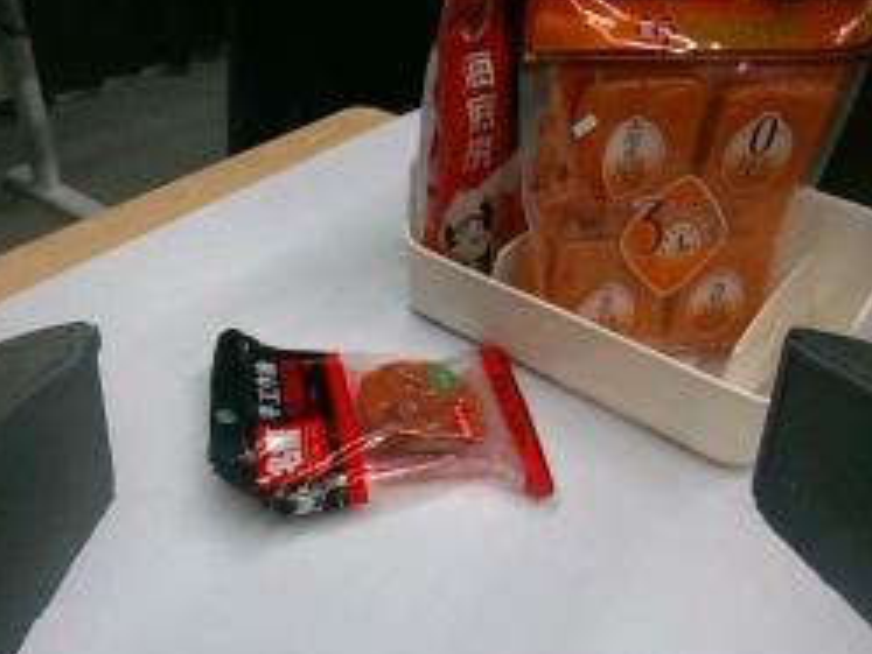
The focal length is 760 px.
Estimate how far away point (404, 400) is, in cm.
36.2
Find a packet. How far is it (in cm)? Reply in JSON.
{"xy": [337, 424], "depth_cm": 35.2}
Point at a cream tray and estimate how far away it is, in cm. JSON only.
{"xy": [842, 243], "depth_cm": 40.4}
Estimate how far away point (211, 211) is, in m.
0.536
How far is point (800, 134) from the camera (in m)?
0.368
